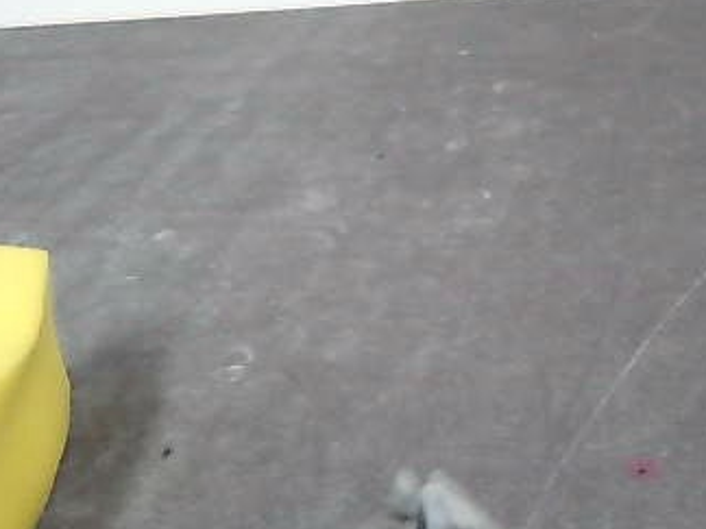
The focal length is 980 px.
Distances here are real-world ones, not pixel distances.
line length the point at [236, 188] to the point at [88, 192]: 8.4 cm
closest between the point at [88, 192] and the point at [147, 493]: the point at [147, 493]
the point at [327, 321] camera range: 39.3 cm
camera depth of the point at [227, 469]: 32.4 cm
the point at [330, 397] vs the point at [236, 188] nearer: the point at [330, 397]
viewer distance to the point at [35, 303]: 32.1 cm
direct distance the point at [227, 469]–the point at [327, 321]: 8.8 cm
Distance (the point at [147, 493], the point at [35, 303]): 7.0 cm
